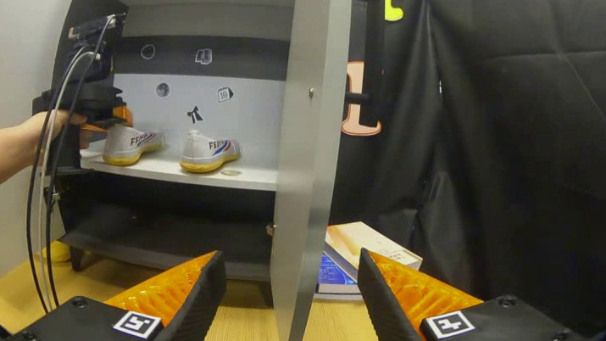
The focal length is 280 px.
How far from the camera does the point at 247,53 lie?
1.994 ft

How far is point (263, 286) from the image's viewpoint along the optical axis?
1.924 feet

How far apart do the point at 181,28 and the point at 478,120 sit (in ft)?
3.181

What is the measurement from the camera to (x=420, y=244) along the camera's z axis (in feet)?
3.573

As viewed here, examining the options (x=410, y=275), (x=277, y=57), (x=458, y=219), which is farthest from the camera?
(x=458, y=219)

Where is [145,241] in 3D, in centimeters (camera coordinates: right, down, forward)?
(-35.6, 19.5, 52.8)

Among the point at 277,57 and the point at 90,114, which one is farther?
the point at 277,57

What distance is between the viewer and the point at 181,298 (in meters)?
0.096

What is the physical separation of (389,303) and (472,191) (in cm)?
94.3

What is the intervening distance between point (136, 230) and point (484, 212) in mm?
1045

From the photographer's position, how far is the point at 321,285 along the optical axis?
68.0cm

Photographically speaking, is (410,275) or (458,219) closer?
(410,275)

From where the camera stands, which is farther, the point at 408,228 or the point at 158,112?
the point at 408,228

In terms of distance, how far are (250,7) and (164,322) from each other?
28.79 inches

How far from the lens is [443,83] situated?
0.940 m

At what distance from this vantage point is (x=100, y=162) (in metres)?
0.406

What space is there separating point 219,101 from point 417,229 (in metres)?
1.012

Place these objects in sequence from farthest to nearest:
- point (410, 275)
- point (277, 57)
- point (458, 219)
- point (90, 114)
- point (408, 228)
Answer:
point (408, 228), point (458, 219), point (277, 57), point (90, 114), point (410, 275)

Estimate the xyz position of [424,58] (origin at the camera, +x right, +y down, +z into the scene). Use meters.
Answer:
(0.527, -0.523, 0.983)

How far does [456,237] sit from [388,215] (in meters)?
0.339

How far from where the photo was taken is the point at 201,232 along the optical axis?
616 mm

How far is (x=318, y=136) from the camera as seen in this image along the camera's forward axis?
0.176m

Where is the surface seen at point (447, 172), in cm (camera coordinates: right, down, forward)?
(58.9, 2.4, 99.2)
